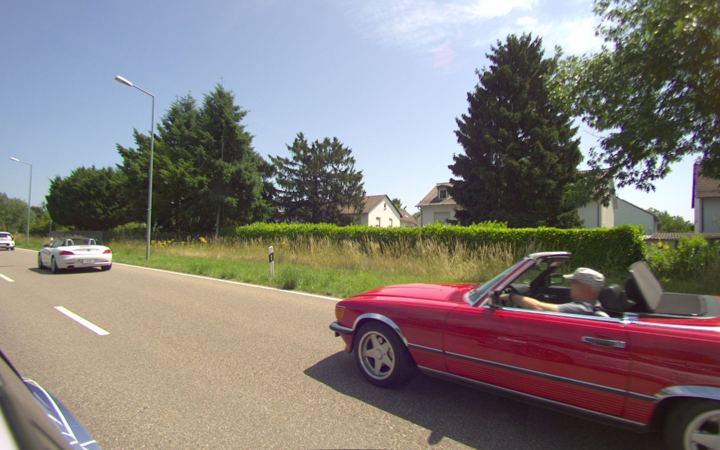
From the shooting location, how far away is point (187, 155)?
107 ft

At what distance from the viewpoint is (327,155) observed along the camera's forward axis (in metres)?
50.0

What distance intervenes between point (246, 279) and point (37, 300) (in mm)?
4794

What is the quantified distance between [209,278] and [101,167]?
53.4m

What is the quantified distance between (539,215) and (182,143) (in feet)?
99.1

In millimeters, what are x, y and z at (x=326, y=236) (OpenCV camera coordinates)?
(-1871, 776, 24606)

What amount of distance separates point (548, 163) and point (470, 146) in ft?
17.6

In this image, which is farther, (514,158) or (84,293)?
(514,158)

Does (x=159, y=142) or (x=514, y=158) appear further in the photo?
(x=159, y=142)

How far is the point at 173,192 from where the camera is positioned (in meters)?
32.8

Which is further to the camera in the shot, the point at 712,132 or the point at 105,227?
the point at 105,227

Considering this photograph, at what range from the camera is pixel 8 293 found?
876 cm

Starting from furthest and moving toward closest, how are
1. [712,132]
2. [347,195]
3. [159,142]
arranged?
[347,195], [159,142], [712,132]

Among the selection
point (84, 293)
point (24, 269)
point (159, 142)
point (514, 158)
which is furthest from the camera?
point (159, 142)

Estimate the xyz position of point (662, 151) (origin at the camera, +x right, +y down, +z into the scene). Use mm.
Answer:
(7888, -1798, 9597)

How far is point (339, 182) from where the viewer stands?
166 feet

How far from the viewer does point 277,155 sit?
4936 cm

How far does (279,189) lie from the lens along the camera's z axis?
4755 centimetres

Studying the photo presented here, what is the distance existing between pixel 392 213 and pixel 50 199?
5367 cm

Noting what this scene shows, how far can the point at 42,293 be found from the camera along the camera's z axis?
8.57 m

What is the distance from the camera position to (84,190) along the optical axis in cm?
5107

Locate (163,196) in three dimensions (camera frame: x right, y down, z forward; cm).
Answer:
(-1697, -233, 3330)

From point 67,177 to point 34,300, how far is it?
2553 inches
